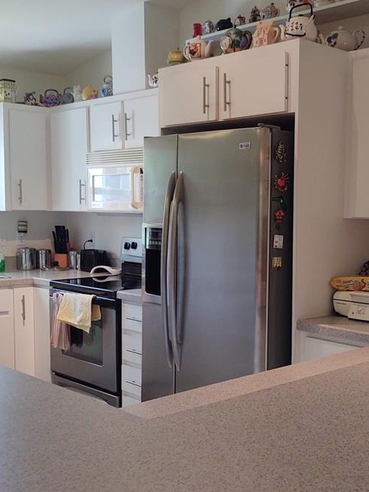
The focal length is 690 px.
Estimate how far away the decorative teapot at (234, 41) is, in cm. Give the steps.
Edge pixels: (220, 41), (252, 41)
True size ≈ 15.8 cm
Size in the image = 252 − 220 = 32 px
Distance from the camera = focal length × true size / size in the image = 690 × 15.8 / 32 = 340.7 cm
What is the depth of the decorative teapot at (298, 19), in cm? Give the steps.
Edge pixels: (307, 1), (307, 40)
True size ≈ 17.8 cm
Size in the image = 40 − 1 = 39 px
Distance from the camera = focal length × true size / size in the image = 690 × 17.8 / 39 = 314.9 cm
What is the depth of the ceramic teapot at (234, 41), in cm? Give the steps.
Edge pixels: (219, 41), (252, 41)
True size ≈ 15.8 cm
Size in the image = 252 − 219 = 33 px
Distance from the camera = focal length × true size / size in the image = 690 × 15.8 / 33 = 330.4 cm
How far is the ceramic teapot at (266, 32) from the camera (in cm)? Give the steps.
Edge pixels: (252, 33), (281, 33)
True size ≈ 13.6 cm
Size in the image = 281 − 252 = 29 px
Distance from the camera = focal length × true size / size in the image = 690 × 13.6 / 29 = 323.6 cm
